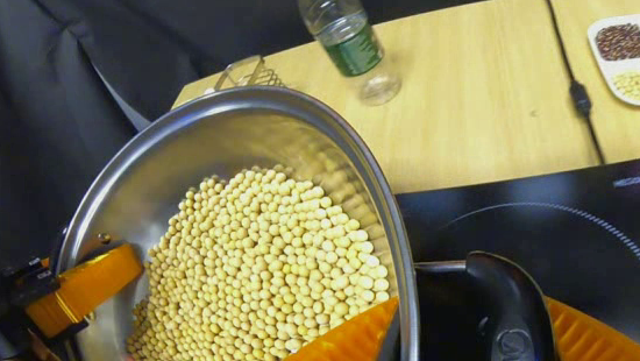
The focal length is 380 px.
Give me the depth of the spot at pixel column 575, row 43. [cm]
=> 27.4 cm
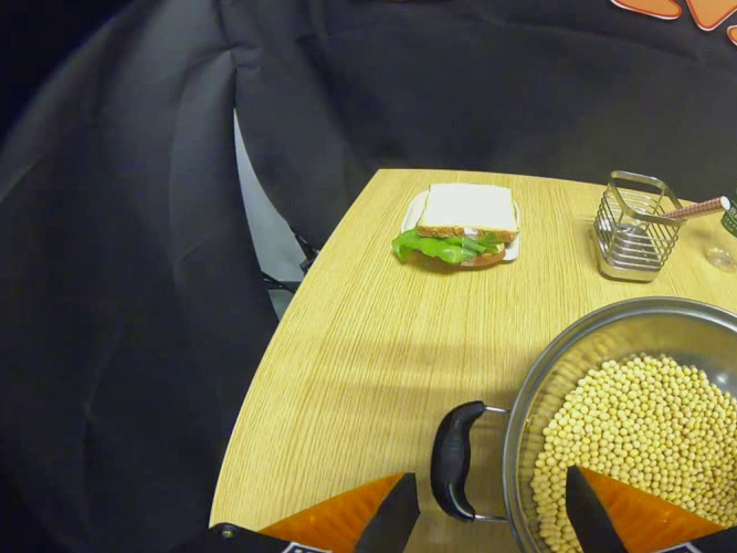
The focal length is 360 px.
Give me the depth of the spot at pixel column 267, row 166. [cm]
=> 67.0 cm
